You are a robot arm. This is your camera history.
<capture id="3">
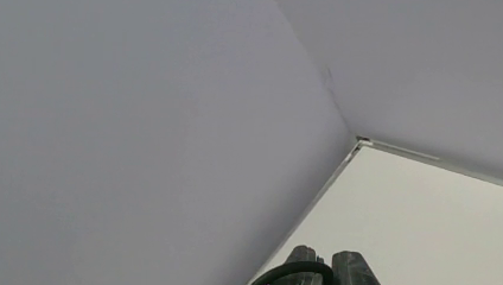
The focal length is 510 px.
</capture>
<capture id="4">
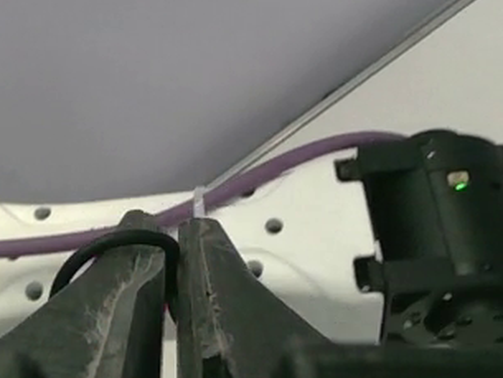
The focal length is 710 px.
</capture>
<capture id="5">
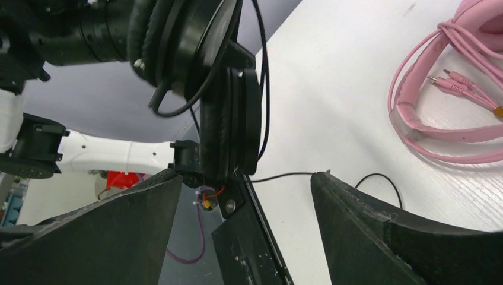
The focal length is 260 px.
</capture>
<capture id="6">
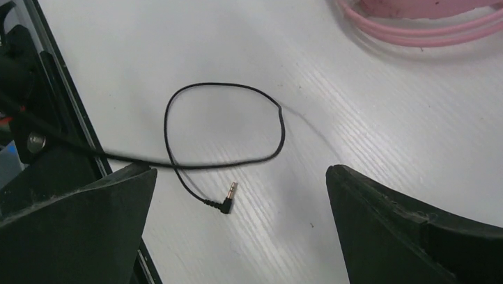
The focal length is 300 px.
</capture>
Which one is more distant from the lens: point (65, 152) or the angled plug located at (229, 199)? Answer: Point (65, 152)
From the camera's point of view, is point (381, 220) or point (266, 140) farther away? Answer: Point (266, 140)
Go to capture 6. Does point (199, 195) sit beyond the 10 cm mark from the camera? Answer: Yep
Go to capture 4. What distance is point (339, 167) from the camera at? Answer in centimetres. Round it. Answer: About 29 cm
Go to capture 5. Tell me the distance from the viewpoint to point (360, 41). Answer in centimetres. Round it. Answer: About 47 cm
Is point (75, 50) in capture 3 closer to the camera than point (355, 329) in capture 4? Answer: Nope
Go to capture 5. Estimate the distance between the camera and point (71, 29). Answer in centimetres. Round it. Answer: About 23 cm
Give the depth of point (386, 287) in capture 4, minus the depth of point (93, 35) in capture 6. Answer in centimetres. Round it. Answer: -10 cm
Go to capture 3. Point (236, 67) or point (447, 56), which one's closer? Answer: Point (447, 56)
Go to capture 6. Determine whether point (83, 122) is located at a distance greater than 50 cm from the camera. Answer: Nope
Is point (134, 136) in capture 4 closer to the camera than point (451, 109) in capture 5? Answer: Nope
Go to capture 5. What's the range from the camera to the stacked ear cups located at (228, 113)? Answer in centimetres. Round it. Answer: About 14 cm
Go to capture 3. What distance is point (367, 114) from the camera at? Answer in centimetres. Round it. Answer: About 95 cm
